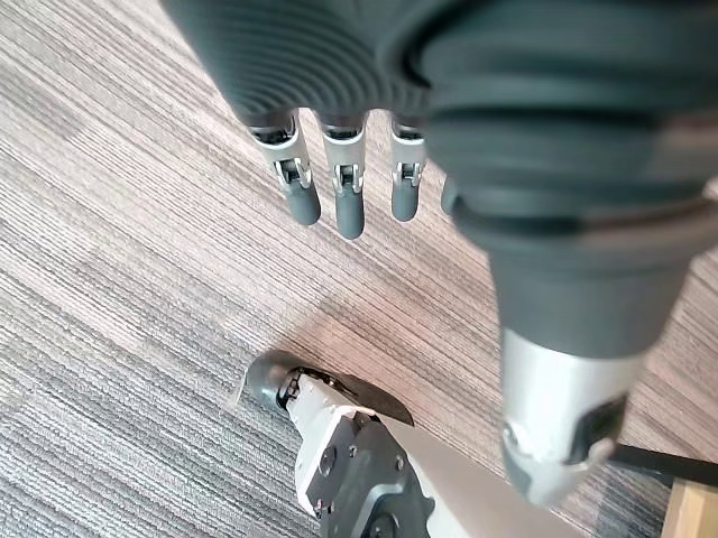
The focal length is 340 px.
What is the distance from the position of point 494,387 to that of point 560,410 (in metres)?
0.414

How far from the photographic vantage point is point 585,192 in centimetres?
4.7

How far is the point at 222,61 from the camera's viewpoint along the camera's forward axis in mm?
70

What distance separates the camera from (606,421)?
0.215 ft

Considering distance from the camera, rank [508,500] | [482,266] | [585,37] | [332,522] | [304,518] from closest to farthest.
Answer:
[585,37]
[508,500]
[332,522]
[304,518]
[482,266]

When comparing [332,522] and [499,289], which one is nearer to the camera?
[499,289]

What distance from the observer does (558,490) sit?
0.242ft

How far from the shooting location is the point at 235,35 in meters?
0.062

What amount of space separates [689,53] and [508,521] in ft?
0.367

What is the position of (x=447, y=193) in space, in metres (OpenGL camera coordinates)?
(0.016, 0.018, -0.070)

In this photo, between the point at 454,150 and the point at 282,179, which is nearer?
the point at 454,150

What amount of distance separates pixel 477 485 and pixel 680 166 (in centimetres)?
10.7

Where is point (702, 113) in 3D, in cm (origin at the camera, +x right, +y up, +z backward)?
(4.0, 2.0, -4.0)

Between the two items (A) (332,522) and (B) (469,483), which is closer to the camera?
(B) (469,483)

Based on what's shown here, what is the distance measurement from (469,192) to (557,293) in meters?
0.022

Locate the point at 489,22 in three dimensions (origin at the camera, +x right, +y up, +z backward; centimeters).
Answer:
(1.6, 3.4, -4.5)

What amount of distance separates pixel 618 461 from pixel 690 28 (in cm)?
54.3

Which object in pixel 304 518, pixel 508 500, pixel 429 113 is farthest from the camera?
pixel 304 518

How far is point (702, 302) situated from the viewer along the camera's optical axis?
55.3cm

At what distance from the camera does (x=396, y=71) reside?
0.063 meters

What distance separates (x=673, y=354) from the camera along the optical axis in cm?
51.6

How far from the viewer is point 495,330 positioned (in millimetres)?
462

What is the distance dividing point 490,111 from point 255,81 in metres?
0.054
